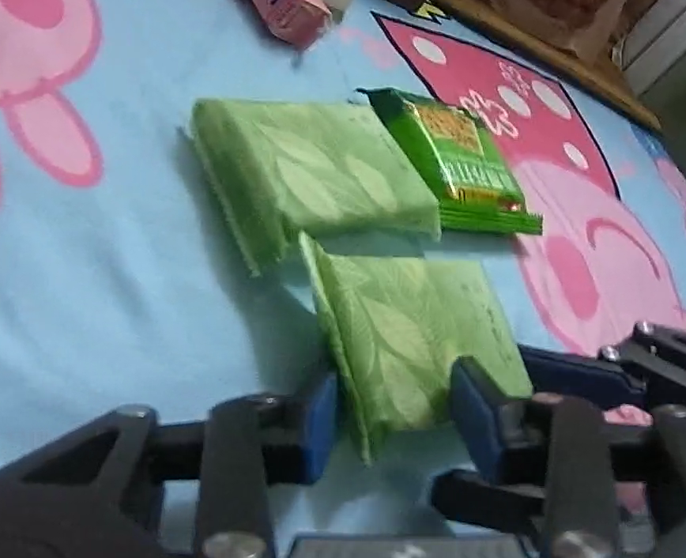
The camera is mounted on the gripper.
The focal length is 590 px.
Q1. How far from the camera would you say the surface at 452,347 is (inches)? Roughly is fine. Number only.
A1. 6

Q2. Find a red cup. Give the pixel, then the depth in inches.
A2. No red cup in this image.

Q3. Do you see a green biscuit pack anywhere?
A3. Yes.

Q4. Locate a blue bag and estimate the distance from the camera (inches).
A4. Not visible.

